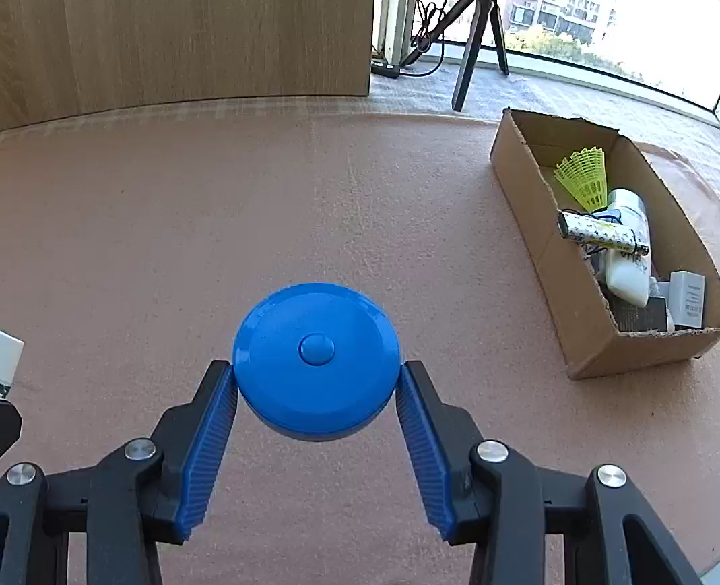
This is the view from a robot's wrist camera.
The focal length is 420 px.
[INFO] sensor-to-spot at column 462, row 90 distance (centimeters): 46.8
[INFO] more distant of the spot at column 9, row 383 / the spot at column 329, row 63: spot at column 329, row 63
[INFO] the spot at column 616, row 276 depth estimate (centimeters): 25.4
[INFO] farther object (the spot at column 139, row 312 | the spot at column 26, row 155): spot at column 26, row 155
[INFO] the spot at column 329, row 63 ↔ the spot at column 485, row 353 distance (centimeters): 37.3
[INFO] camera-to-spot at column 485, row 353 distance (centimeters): 28.1
